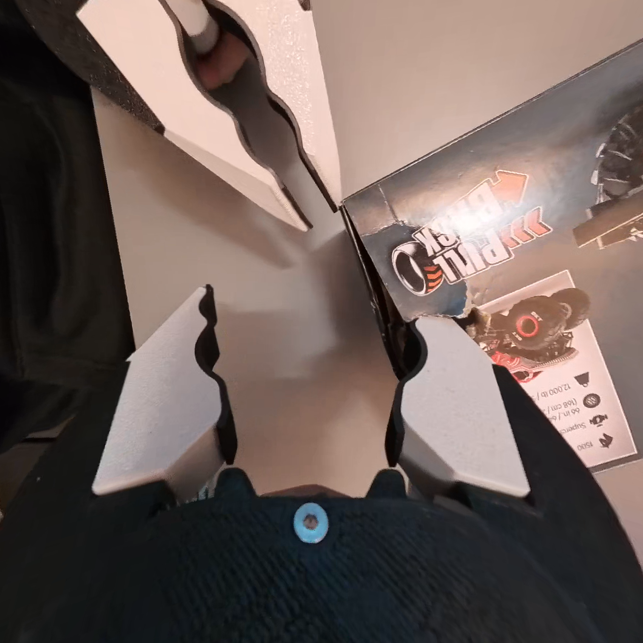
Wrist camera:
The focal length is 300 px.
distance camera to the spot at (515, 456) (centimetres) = 6.6
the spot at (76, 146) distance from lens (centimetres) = 21.5
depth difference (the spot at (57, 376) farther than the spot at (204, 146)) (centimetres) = 12.8
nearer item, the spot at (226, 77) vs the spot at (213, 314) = spot at (213, 314)
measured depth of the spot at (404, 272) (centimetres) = 11.3
